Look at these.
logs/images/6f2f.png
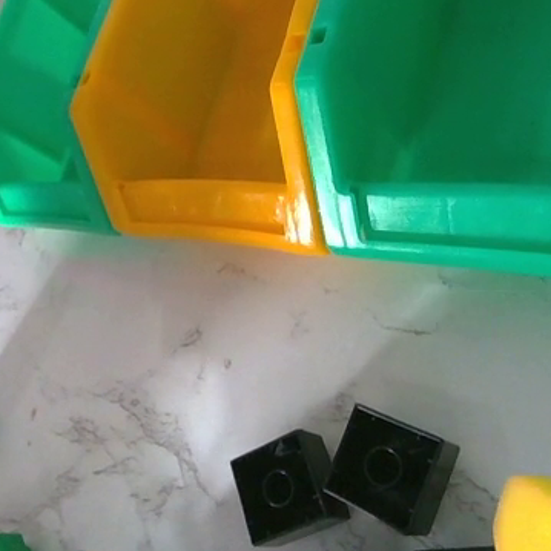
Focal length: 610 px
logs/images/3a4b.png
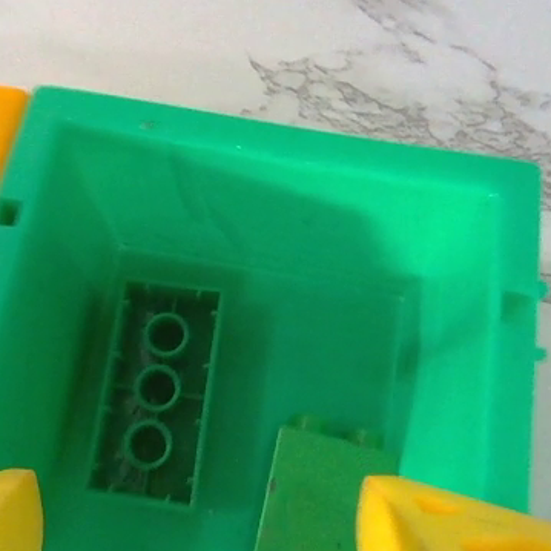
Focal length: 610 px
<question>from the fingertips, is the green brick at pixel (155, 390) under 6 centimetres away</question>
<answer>nope</answer>
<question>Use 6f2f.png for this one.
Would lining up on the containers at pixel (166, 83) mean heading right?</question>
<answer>nope</answer>
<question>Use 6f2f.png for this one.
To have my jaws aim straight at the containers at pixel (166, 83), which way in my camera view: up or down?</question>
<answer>up</answer>
